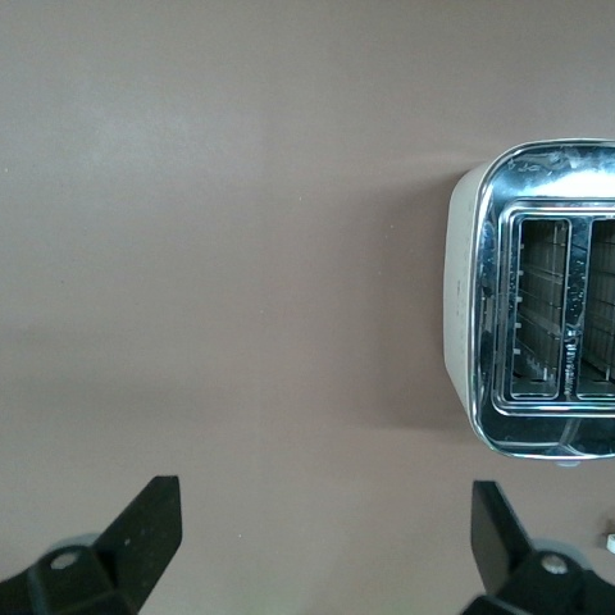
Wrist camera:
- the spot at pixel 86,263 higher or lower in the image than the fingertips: higher
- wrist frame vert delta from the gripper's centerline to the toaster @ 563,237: 89 mm up
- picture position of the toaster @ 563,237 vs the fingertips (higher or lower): higher
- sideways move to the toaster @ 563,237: 167 mm to the right
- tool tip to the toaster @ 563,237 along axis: 227 mm
